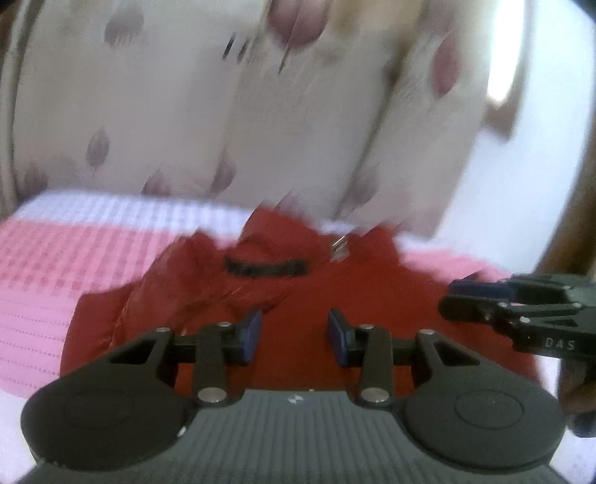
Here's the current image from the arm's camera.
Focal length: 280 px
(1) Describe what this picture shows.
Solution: A black two-fingered gripper is in front of a crumpled rust-red garment on a pink and white bed, with a patterned curtain behind it and part of another black gripper device at the right.
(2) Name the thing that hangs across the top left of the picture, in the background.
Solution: It is a pale curtain with a dark reddish leaf-like pattern.
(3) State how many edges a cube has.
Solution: A cube has 12 edges.
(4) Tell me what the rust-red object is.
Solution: It is a crumpled piece of fabric that looks like a garment.
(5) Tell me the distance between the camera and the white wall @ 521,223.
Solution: about 24.6 inches
